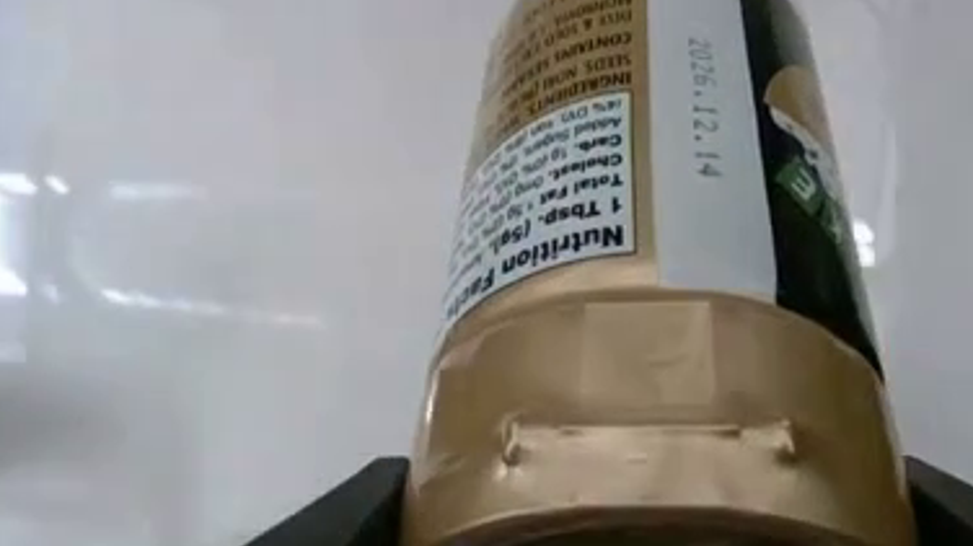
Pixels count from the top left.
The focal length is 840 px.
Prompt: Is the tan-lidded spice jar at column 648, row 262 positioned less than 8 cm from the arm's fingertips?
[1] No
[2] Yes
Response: [2]

